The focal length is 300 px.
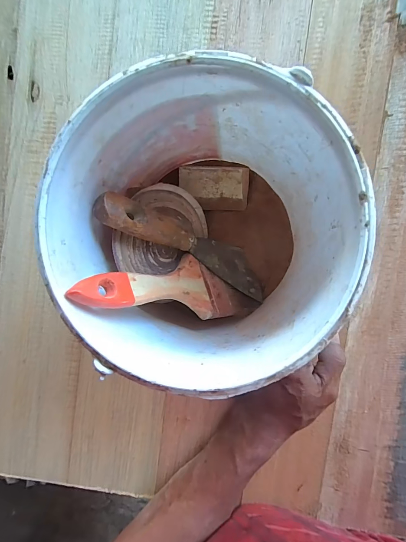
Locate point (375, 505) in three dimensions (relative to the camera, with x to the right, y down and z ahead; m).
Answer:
(0.205, 0.277, 0.353)

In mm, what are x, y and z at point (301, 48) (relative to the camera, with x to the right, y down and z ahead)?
(107, -242, 326)

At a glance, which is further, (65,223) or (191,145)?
(191,145)

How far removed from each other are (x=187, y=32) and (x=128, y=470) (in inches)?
20.59

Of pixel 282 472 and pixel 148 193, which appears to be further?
pixel 282 472

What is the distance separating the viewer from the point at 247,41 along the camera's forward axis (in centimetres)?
33.1

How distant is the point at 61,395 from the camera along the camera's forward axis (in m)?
0.368

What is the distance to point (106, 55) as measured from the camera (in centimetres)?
34.4

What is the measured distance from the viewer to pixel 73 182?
7.36 inches

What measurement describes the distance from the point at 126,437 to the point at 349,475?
271 mm

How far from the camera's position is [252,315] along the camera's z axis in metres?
0.299

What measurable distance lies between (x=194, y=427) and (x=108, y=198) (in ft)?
0.950

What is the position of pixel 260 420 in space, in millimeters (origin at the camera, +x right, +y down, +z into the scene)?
(58, 149, 299)

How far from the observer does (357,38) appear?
320 mm

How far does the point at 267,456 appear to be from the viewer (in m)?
0.299

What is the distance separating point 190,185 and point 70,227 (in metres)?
0.145

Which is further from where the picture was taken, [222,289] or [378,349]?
[378,349]

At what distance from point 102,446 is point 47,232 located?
318 millimetres

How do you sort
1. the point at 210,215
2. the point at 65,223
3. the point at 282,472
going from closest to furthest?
the point at 65,223, the point at 210,215, the point at 282,472

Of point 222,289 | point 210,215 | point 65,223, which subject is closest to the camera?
point 65,223

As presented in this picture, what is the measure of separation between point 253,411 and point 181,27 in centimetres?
42.7

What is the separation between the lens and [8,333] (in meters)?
0.371

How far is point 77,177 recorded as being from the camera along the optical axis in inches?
7.47
